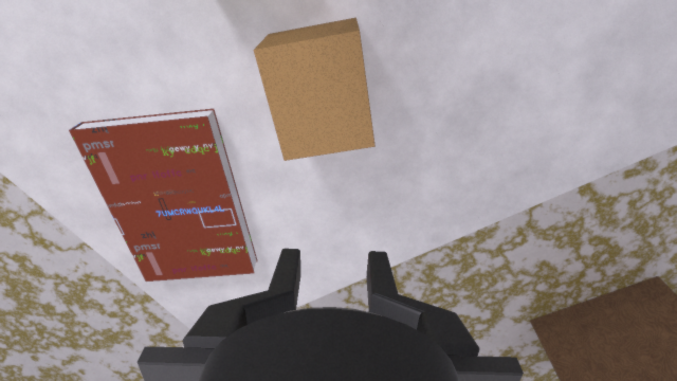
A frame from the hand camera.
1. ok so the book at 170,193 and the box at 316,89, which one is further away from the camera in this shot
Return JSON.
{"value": "book"}
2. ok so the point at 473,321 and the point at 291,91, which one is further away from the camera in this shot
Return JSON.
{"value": "point at 473,321"}
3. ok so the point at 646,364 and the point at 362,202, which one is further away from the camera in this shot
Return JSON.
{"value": "point at 646,364"}
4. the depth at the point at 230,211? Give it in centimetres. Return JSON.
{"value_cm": 51.0}
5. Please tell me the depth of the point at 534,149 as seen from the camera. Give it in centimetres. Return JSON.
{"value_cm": 49.1}
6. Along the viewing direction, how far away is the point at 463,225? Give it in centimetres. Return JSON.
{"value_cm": 55.5}
